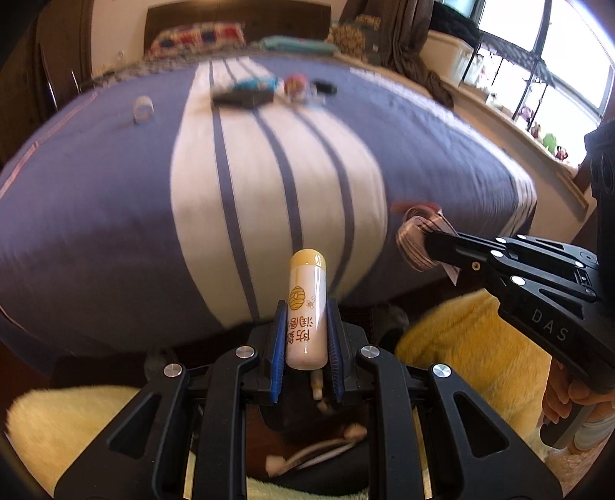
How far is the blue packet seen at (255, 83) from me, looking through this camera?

Approximately 325 mm

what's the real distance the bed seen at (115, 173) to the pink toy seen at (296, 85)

Approximately 275 mm

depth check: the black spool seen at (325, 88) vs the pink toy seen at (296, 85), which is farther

The black spool

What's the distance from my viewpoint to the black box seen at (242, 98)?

Approximately 266 mm

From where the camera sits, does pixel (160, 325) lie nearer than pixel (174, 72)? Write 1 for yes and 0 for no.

1

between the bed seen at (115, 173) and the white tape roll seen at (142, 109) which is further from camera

The white tape roll

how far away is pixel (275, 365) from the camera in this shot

Approximately 73 mm

